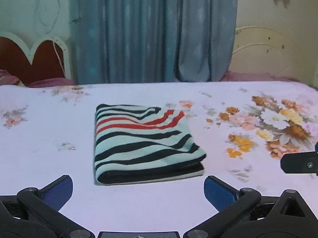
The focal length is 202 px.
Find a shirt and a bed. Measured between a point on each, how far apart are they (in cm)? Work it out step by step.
Shirt: at (144, 147), depth ~ 43.2 cm
Bed: at (4, 158), depth ~ 42.9 cm
Offset across the image ~ 35.6 cm
Depth offset = 43.2 - 42.9 = 0.3 cm
Total distance = sqrt(offset across the image**2 + depth offset**2) = sqrt(35.6**2 + 0.3**2) = 35.6 cm
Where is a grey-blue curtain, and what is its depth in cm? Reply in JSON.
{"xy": [152, 10], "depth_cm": 158.3}
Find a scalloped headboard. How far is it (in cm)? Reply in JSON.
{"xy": [18, 59], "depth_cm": 163.4}
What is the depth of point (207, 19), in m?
1.623
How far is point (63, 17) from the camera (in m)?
1.567
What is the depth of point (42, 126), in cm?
56.4
